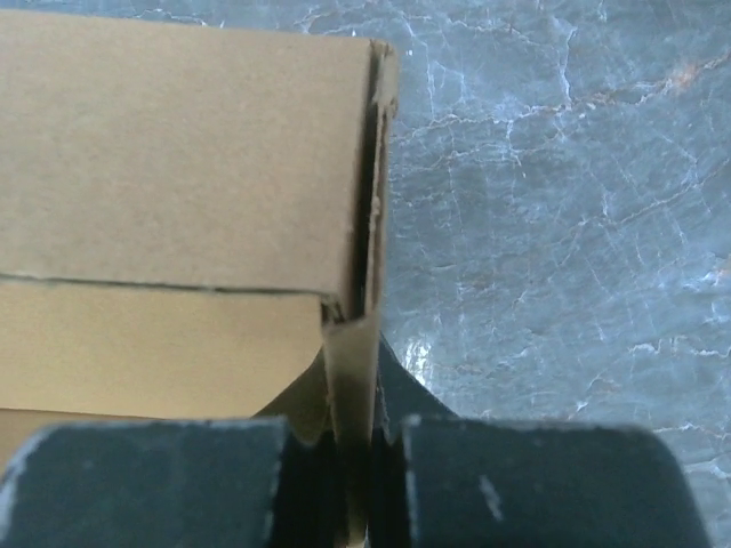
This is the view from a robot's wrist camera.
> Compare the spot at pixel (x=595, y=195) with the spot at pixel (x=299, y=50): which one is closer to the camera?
The spot at pixel (x=299, y=50)
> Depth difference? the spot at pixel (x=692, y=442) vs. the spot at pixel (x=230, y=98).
Roughly 13.2 cm
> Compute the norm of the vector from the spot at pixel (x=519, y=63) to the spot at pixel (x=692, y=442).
Roughly 20.7 cm
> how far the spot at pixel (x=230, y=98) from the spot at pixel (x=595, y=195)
Roughly 19.9 cm
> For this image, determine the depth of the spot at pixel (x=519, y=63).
Roughly 22.7 cm
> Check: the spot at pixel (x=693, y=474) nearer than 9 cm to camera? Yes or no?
No
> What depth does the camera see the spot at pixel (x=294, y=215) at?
Roughly 6.9 cm
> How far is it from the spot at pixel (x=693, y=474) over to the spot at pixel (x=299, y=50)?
Roughly 25.6 cm
